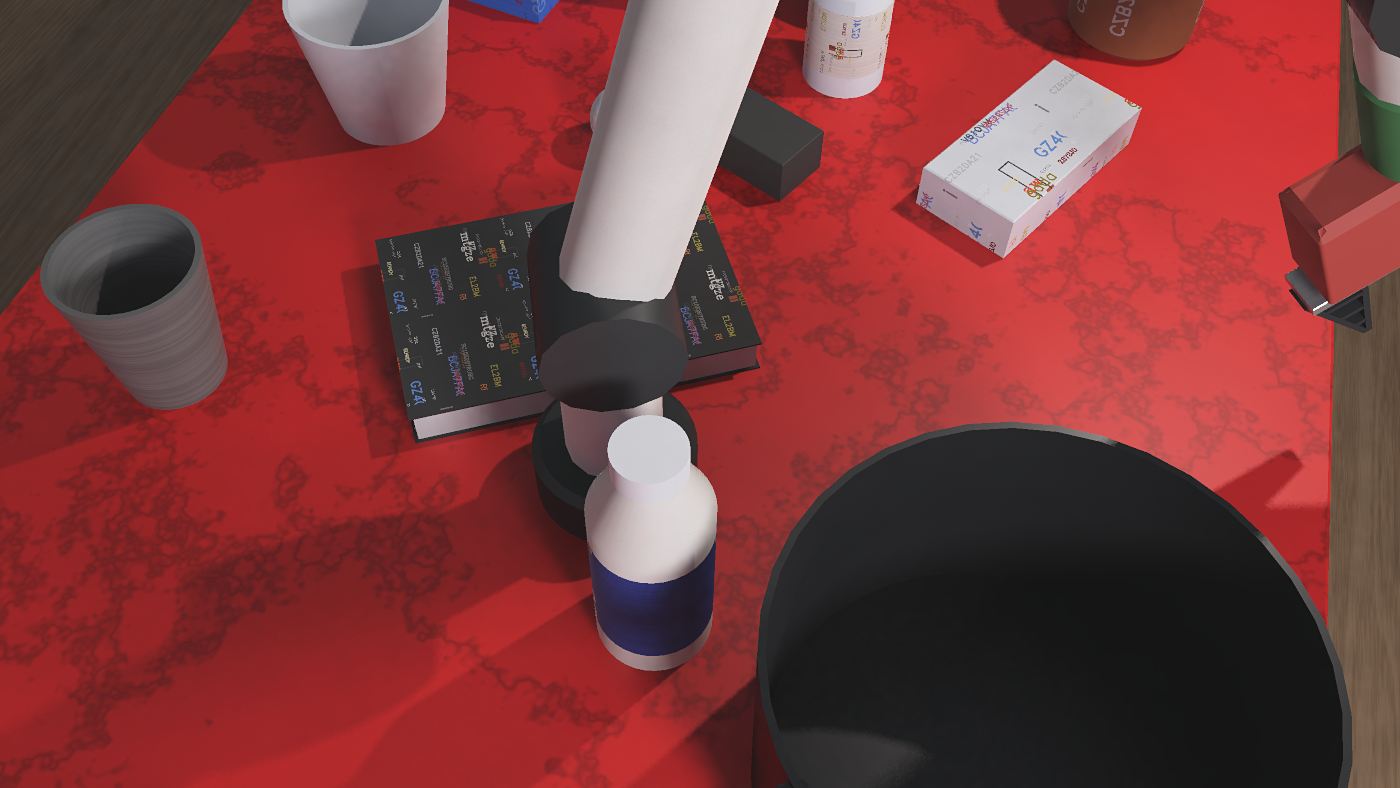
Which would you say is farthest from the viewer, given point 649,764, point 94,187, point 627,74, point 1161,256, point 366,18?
point 94,187

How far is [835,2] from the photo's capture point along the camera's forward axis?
735mm

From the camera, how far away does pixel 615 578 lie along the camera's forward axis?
509mm

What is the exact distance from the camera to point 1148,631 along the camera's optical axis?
0.563m

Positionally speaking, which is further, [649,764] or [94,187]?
[94,187]

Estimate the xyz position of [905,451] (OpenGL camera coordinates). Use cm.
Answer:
(7.9, -2.2, -50.3)

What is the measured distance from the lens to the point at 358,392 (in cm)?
65.4

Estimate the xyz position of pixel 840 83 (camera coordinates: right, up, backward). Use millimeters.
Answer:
(83, 184, -778)

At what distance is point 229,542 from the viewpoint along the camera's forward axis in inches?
23.75

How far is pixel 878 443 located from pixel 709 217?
0.155 meters

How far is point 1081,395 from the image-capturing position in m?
0.659

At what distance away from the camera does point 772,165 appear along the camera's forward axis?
0.719 metres

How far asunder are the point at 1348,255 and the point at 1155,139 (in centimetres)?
27.3

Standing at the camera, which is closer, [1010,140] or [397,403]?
[397,403]

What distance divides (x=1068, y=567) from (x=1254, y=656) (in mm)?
90

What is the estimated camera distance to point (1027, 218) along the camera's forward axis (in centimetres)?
70.3

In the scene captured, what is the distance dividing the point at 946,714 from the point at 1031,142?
0.332 m
